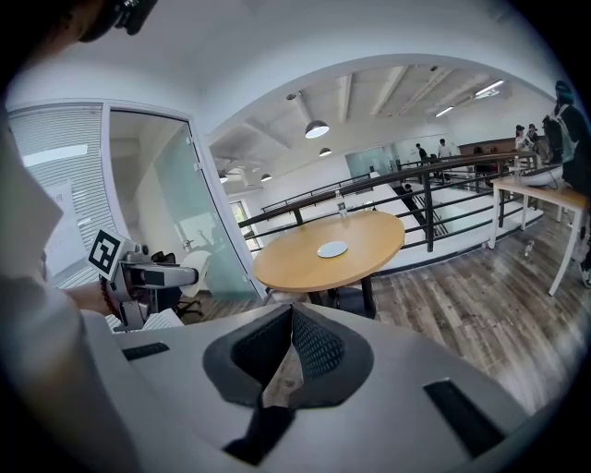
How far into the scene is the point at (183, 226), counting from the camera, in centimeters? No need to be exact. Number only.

155

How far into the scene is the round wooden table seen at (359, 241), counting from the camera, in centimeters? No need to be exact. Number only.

67

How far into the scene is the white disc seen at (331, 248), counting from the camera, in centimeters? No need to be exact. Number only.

69

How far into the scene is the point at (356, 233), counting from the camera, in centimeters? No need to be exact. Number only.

77

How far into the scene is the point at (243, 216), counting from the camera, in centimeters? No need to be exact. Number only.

679

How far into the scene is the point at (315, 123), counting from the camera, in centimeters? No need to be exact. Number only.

230

